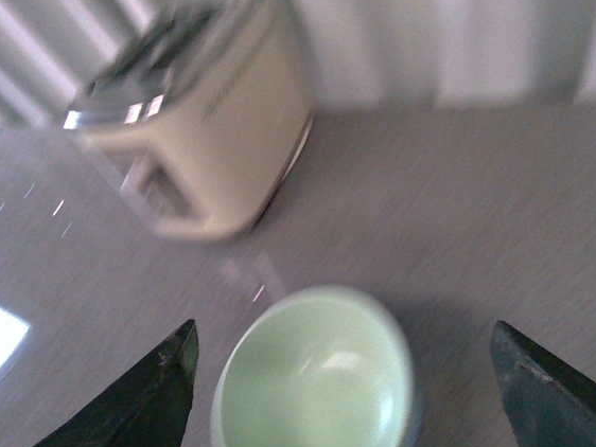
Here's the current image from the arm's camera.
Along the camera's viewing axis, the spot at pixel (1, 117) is 35.4 in out.
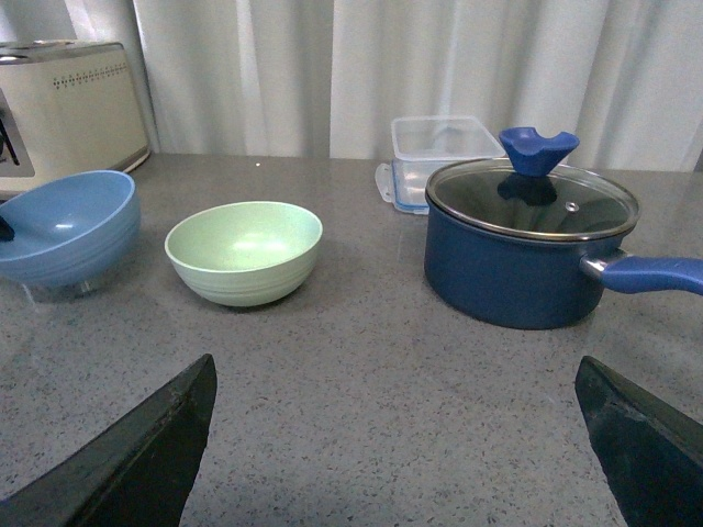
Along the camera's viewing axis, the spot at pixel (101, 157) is 24.3 in out.
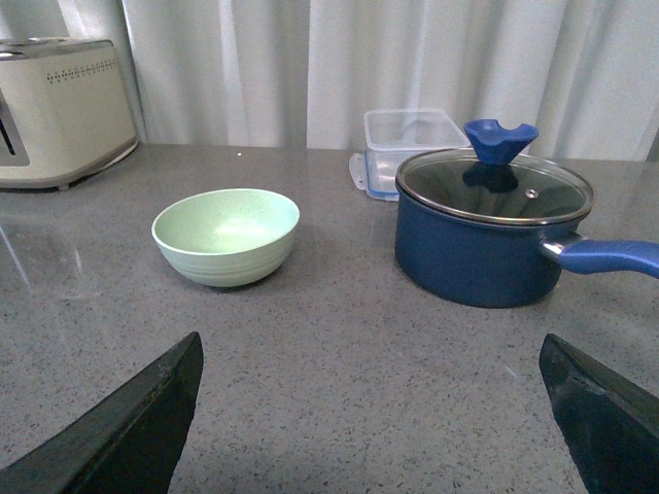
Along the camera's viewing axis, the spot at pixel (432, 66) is 25.7 in out.
